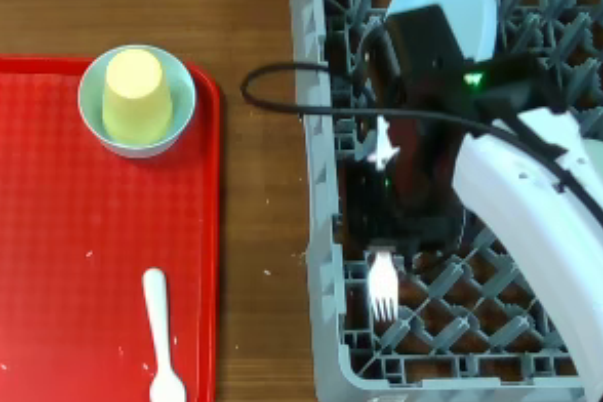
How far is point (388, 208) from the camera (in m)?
0.708
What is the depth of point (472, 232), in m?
0.727
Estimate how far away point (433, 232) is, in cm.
72.6
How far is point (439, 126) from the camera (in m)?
0.566
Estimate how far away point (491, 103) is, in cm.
54.7
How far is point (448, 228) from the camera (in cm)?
72.7
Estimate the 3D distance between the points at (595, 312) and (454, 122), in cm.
14.3
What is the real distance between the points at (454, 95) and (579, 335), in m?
0.161
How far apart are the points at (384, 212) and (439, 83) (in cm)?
17.0
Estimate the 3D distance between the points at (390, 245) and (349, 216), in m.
0.040
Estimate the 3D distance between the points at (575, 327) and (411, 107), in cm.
16.7
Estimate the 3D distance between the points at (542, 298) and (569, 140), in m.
0.091
